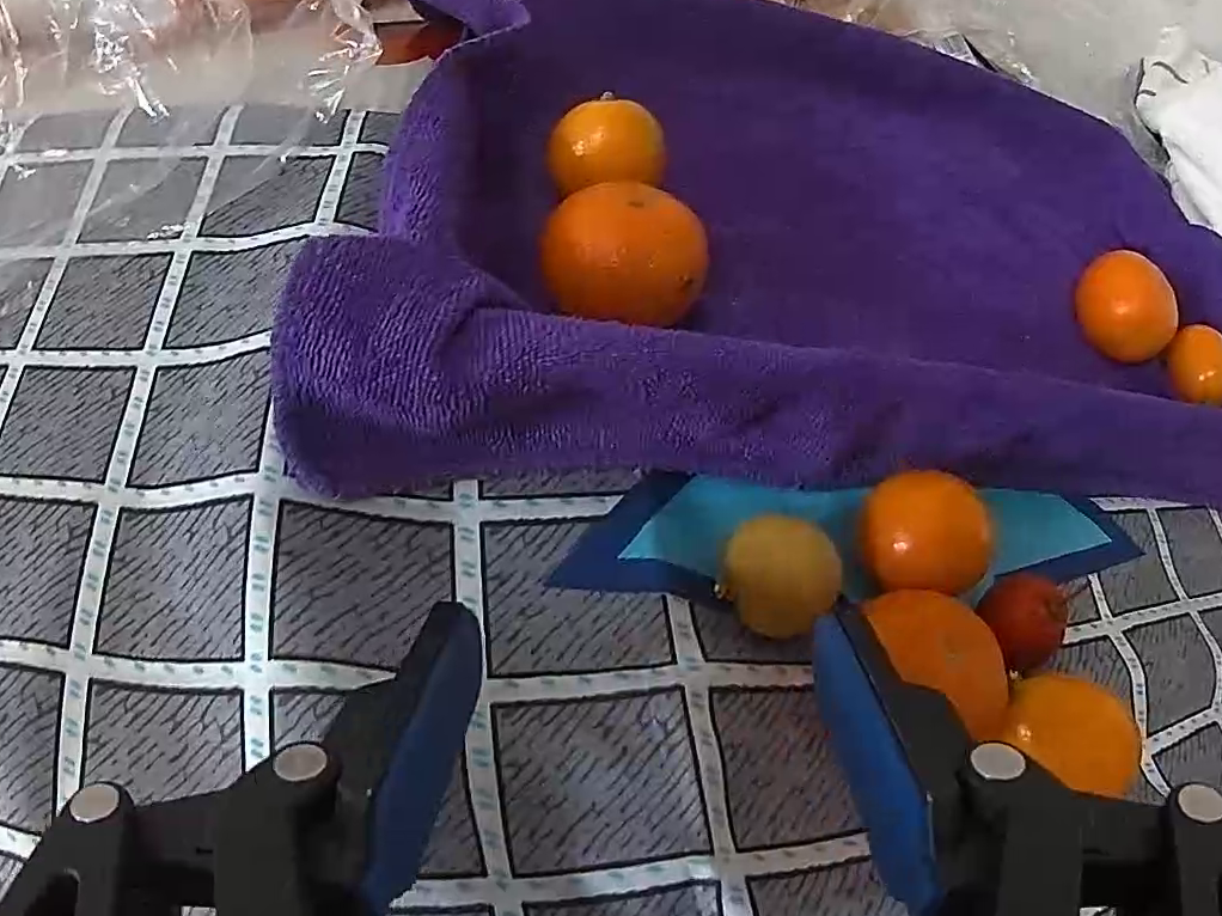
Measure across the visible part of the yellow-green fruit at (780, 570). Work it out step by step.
True size ~ 2.4 cm
Edges: (738, 616), (820, 529)
Size in pixels = sqrt((820 - 738)**2 + (616 - 529)**2) = 120 px
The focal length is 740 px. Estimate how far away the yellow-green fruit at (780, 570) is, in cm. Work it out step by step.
Depth = focal length * true size / size in pixels = 740 * 2.4 / 120 = 14.8 cm
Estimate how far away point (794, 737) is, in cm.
13.8
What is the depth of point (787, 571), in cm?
14.2
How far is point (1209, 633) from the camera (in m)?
0.178
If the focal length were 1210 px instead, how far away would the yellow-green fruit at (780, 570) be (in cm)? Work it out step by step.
Depth = focal length * true size / size in pixels = 1210 * 2.4 / 120 = 24.2 cm
